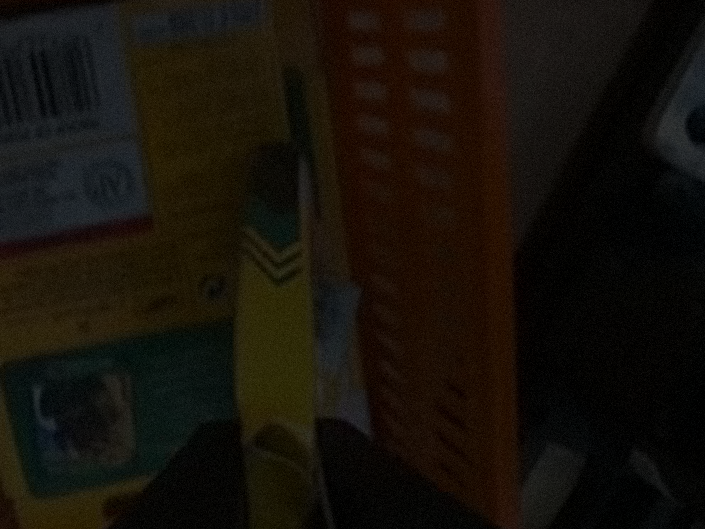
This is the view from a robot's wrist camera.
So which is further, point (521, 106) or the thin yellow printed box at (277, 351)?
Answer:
Point (521, 106).
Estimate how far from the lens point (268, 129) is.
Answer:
17.5 cm.
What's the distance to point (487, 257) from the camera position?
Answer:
16.5 cm.
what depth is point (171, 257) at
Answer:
17.6 cm.
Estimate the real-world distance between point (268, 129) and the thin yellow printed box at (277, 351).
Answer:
8.2 cm.
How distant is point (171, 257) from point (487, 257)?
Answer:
5.8 cm.
